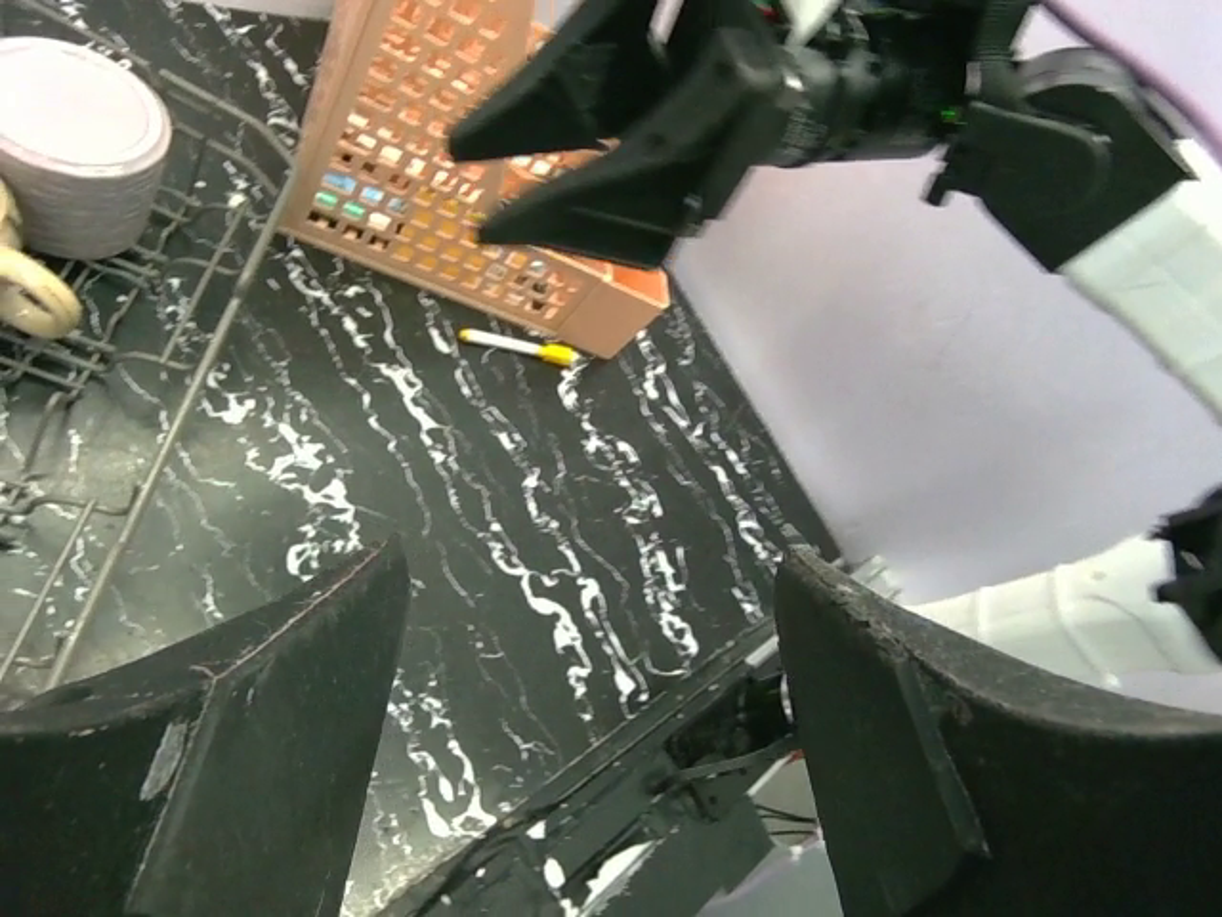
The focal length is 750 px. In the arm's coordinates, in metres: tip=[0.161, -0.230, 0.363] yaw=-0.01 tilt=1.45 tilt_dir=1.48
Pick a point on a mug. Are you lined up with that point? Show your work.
Mug: at (41, 304)
Spot straight below the gripper: (226, 785)
Error right in the image ≈ -0.162 m
Error up in the image ≈ 0.218 m
Image right, in the arm's axes = (cos(yaw), sin(yaw)) = (cos(-0.01), sin(-0.01)) = (1.000, -0.010)
Image up, in the arm's axes = (-sin(yaw), cos(yaw)) = (0.010, 1.000)
Move = error right × image right + error up × image up = -0.162 × (1.000, -0.010) + 0.218 × (0.010, 1.000) = (-0.160, 0.220) m
New position = tip + move = (0.161, -0.230) + (-0.160, 0.220) = (0.001, -0.010) m
Distance to move = √((-0.160)² + 0.220²) = 0.272 m
Lined up (within 0.02 m)? 0.272 ≥ 0.02, so no
